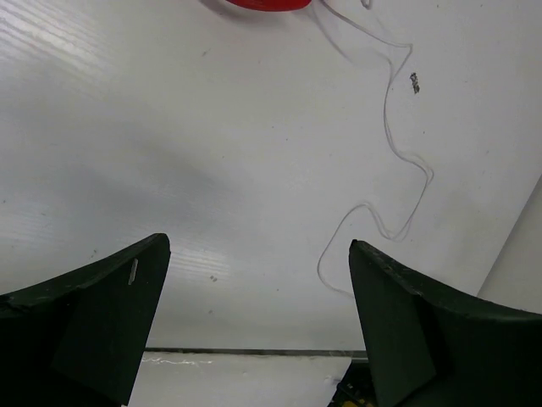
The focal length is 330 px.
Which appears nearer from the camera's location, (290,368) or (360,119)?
(360,119)

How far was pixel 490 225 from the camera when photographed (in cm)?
68.3

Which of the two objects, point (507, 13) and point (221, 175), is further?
point (507, 13)

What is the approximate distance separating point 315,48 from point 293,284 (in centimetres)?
26.4

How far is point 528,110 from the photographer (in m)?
0.605

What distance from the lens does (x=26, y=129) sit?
21.8 centimetres

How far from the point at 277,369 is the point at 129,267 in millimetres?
394

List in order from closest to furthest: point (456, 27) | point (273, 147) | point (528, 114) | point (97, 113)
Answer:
1. point (97, 113)
2. point (273, 147)
3. point (456, 27)
4. point (528, 114)

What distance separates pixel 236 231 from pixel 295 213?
0.074 meters

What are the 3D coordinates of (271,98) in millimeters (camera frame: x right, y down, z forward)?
(0, -100, 310)

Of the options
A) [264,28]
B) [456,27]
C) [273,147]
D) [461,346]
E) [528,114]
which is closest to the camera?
[461,346]

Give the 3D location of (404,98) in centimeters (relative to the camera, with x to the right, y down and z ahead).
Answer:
(16.5, -13.4, 41.0)

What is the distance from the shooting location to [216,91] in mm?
279

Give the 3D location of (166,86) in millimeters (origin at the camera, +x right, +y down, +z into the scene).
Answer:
(-81, -93, 256)

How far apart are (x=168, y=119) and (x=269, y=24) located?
0.120 meters

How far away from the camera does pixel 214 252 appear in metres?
0.332

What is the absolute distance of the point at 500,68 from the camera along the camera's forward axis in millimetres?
506

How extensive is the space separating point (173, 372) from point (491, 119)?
59.8cm

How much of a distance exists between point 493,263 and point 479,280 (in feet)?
0.177

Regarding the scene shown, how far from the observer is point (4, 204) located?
0.225m

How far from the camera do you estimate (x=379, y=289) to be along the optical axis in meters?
0.107

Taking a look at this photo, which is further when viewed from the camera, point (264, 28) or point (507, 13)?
point (507, 13)

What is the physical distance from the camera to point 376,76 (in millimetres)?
372
